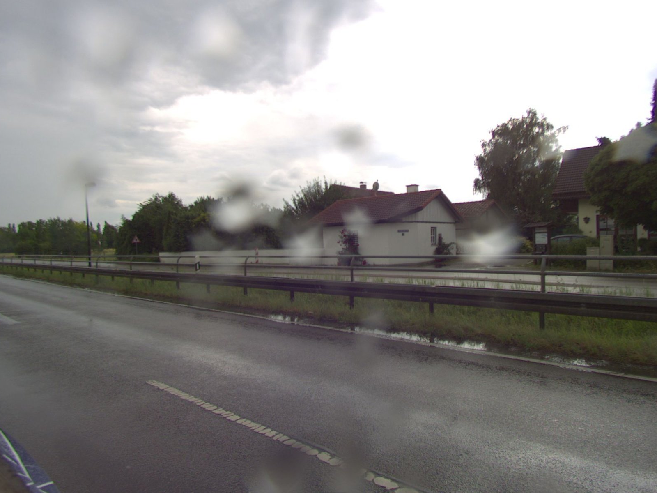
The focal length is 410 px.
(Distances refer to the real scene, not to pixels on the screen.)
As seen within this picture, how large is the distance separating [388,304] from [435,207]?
19.1 metres

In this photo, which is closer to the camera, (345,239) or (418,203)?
(418,203)

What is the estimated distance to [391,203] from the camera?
2755 cm

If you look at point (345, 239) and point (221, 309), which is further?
point (345, 239)

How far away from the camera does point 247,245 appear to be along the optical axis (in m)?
30.9

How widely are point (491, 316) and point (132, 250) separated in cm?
4462

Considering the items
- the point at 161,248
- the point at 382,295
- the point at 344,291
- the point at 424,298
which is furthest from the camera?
the point at 161,248

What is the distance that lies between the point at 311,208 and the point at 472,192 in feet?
106

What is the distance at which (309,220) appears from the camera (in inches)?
1180

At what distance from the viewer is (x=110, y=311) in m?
10.7

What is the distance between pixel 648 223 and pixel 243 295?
20.7 meters

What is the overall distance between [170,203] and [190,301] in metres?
42.8

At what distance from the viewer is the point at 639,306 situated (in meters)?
5.39

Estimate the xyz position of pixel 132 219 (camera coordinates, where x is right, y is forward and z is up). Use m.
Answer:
(-24.65, 51.89, 3.36)

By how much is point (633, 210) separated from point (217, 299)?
60.6 ft

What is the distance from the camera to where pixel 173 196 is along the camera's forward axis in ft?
171

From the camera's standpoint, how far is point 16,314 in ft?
33.9

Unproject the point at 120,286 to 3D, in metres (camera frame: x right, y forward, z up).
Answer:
(-8.36, 16.71, -1.58)

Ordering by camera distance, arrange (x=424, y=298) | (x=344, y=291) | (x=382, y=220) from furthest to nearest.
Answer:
(x=382, y=220) > (x=344, y=291) > (x=424, y=298)

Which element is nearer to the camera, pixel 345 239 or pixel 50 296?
pixel 50 296

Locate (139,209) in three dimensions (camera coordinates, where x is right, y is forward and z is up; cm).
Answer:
(-2177, 4763, 413)

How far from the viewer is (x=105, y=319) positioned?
9.32 metres

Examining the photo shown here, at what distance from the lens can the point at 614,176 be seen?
18393 mm
